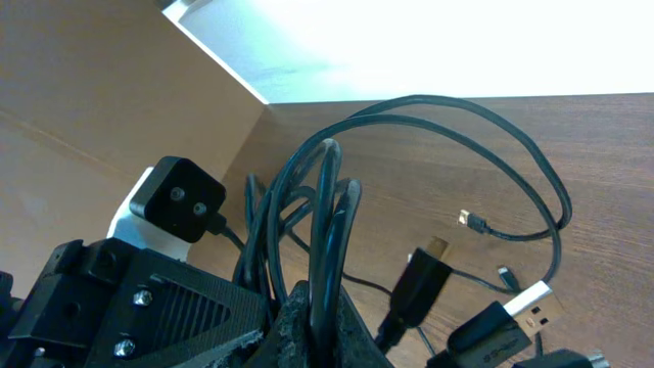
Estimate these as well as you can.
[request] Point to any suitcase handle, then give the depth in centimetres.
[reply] I can't spot any suitcase handle.
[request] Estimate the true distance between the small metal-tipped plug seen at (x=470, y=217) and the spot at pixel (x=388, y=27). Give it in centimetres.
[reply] 34.3cm
